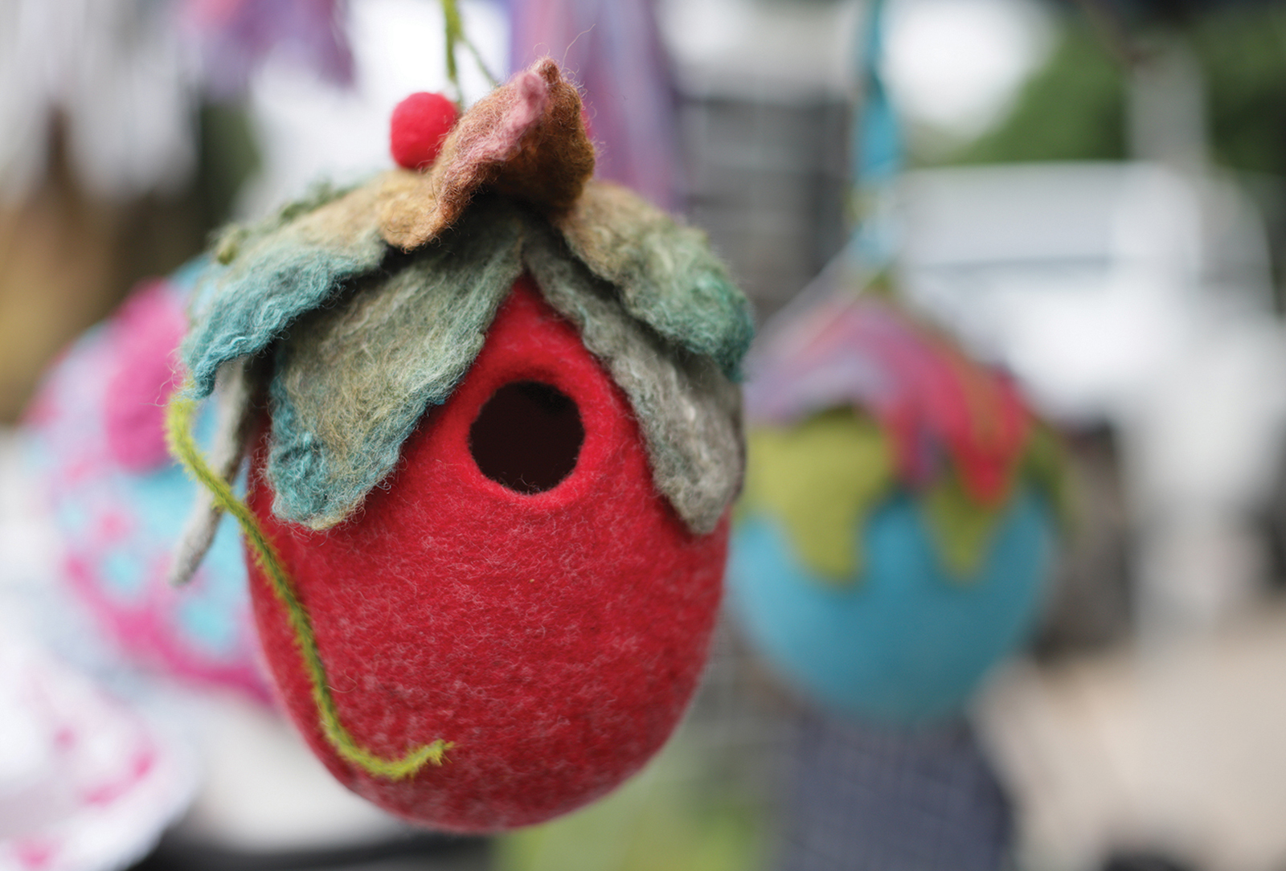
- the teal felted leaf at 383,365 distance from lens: 37.9 centimeters
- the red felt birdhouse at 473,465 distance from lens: 39.0 centimeters
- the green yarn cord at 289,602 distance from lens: 39.6 centimeters
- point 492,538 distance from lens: 38.7 centimeters
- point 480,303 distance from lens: 38.3 centimeters
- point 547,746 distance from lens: 40.4 centimeters
